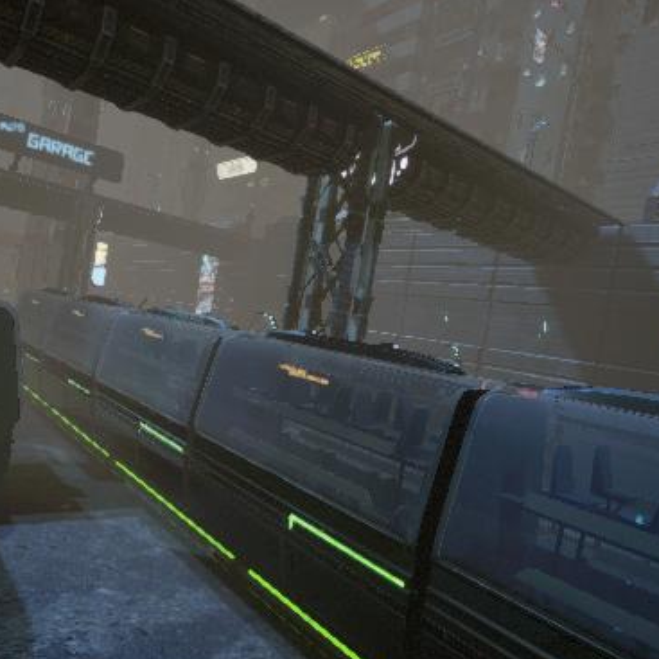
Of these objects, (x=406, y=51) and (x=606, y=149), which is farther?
(x=406, y=51)

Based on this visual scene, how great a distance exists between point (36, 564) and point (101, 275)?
105ft

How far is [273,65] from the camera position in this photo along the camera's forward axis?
14586mm

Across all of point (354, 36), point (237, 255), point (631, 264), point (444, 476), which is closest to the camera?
point (444, 476)

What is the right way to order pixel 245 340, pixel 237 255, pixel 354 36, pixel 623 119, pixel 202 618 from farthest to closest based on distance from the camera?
pixel 354 36 > pixel 237 255 > pixel 623 119 > pixel 245 340 > pixel 202 618

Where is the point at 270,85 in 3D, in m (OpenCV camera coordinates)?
(-1.47, -6.05, 14.71)

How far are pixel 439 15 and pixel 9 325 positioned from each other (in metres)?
48.7

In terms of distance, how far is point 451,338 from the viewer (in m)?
31.2

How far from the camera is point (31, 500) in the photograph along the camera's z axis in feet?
56.1

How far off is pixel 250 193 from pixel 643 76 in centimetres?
4733

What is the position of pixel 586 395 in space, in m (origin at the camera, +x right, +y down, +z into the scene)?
(3.72, 0.98, 8.23)

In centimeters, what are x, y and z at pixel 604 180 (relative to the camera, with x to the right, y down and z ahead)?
(1758, -942, 3714)

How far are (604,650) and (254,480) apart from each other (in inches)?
310

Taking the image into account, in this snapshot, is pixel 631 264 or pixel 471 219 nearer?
pixel 471 219

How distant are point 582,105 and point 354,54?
88.4ft

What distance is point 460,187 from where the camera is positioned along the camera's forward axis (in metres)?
19.7

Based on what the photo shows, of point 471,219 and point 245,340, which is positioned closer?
point 245,340

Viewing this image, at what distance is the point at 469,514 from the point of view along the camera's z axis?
349 inches

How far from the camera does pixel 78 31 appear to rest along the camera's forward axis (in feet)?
40.1

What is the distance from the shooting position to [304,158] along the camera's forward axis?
1702cm

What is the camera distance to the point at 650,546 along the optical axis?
21.5 feet

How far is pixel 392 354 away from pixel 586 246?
683 inches

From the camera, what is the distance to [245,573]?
549 inches
